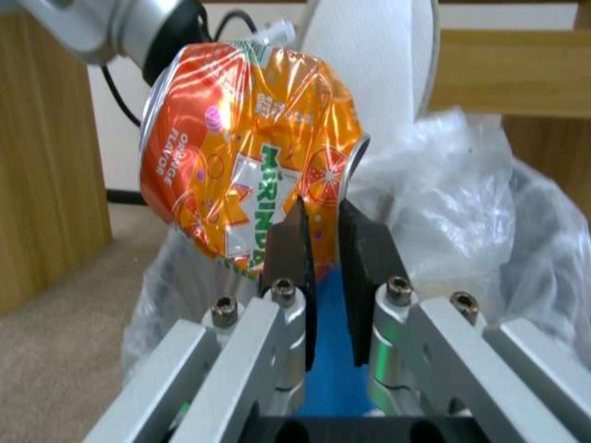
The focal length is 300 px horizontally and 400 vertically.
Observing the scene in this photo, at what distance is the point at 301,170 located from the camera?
0.439 ft

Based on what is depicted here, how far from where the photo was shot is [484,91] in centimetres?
46.4

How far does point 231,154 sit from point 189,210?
27 mm

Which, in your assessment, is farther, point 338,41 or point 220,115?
point 338,41

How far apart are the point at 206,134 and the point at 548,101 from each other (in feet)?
1.808

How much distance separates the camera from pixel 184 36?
25.9cm

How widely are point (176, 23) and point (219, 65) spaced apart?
0.150 metres

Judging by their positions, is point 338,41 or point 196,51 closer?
point 196,51

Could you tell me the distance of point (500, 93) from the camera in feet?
1.518

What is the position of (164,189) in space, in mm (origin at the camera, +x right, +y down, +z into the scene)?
(-61, -11, 138)

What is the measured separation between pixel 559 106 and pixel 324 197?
1.732 feet

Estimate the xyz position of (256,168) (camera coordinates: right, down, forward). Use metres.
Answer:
(-0.018, -0.018, 0.135)

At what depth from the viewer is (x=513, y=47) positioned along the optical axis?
446 mm

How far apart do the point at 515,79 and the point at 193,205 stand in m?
0.527

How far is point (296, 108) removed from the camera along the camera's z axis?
136 millimetres

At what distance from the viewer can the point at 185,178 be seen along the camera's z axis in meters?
0.135

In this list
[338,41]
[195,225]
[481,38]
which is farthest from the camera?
[481,38]

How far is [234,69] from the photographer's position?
14.1 centimetres

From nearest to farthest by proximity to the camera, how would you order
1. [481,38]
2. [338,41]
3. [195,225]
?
[195,225] → [338,41] → [481,38]

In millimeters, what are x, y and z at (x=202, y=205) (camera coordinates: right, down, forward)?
(-42, -5, 135)

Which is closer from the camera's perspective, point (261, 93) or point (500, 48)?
point (261, 93)

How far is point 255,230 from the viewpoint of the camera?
134 mm
